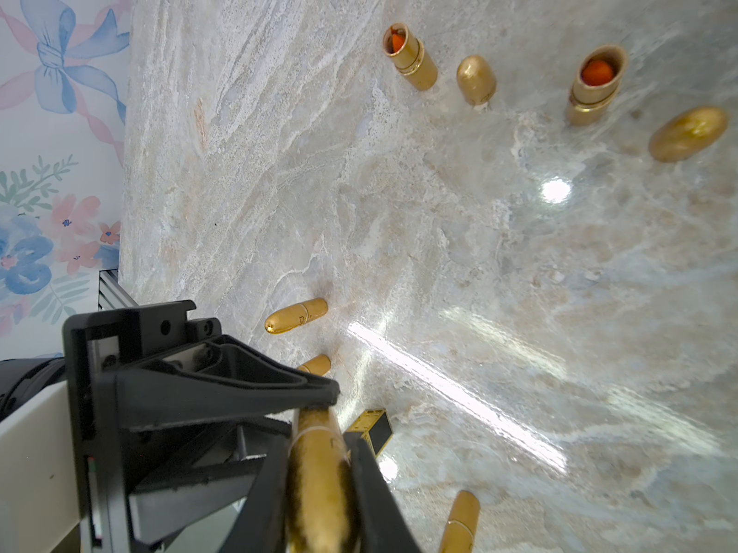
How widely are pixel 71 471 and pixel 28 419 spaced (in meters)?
0.030

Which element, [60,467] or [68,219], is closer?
[60,467]

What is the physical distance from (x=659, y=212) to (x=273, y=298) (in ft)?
0.998

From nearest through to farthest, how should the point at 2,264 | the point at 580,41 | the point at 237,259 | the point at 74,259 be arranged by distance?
the point at 580,41 → the point at 237,259 → the point at 2,264 → the point at 74,259

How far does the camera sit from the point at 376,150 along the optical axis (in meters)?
0.259

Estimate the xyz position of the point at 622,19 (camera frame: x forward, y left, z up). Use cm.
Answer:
(19.0, -13.5, 13.0)

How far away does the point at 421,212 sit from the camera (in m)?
0.250

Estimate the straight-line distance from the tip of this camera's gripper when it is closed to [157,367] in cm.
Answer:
7.6

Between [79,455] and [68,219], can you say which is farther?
[68,219]

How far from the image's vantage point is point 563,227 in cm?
21.3

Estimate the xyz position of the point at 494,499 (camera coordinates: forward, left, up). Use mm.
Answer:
(253, -94, -159)

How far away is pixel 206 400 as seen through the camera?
0.348 feet

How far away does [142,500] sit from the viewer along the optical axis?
0.334 ft

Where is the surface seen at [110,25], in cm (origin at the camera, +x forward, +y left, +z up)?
(43.3, 40.6, 37.2)

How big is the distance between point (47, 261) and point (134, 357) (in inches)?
22.90

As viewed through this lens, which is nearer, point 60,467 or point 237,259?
point 60,467

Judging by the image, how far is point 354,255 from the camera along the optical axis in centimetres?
28.1

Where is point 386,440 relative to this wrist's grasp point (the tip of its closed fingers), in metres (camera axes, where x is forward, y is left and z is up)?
(0.180, -0.027, -0.082)

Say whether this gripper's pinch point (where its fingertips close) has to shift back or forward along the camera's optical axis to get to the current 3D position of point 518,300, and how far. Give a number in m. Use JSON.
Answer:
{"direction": "forward", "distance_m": 0.135}

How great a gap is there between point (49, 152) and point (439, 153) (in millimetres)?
596

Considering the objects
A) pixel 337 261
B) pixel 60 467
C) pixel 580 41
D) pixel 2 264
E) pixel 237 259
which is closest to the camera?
pixel 60 467

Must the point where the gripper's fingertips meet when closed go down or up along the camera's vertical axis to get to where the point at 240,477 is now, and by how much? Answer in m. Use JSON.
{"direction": "down", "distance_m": 0.019}

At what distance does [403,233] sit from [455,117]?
0.085 m

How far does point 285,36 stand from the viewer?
11.19 inches

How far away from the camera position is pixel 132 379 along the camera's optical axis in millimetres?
102

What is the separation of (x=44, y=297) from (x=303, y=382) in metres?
0.676

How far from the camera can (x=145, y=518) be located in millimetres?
103
